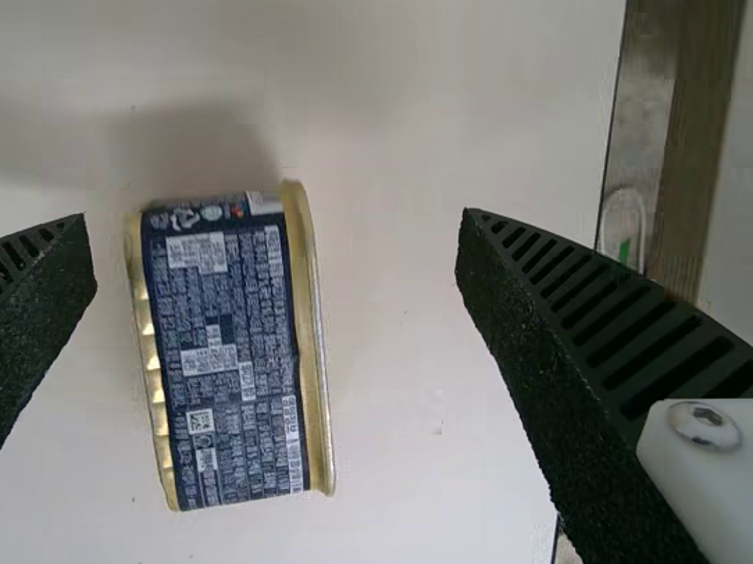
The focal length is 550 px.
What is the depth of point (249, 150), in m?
0.194
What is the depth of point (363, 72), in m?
0.196
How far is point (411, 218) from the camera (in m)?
0.212
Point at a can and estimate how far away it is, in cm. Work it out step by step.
Pixel: (220, 266)
Edges: (142, 358), (321, 336)
Size in pixels = sqrt((321 - 142)^2 + (358 - 336)^2) = 180 px
Real size ≈ 4.8 cm
Distance = focal length * real size / size in pixels = 550 * 4.8 / 180 = 14.7 cm
